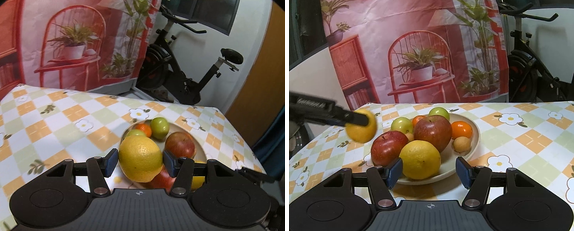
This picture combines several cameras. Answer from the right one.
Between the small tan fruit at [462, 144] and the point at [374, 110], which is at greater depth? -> The point at [374, 110]
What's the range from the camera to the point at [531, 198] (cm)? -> About 4.9 cm
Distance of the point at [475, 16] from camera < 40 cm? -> No
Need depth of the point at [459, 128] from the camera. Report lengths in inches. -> About 9.8 in
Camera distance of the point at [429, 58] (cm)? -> About 90.0 cm
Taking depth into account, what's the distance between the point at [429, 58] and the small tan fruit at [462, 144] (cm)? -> About 79.5 cm
